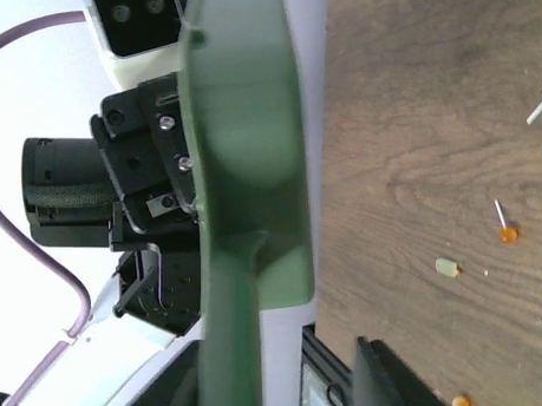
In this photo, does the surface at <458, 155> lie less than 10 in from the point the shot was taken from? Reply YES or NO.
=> NO
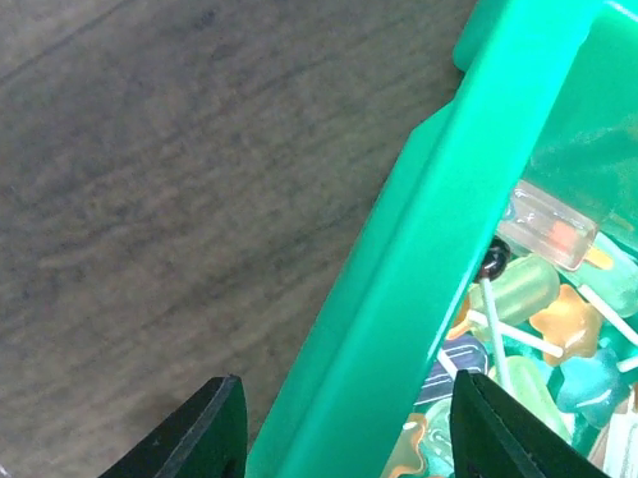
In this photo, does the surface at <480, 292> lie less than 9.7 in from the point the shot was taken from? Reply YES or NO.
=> YES
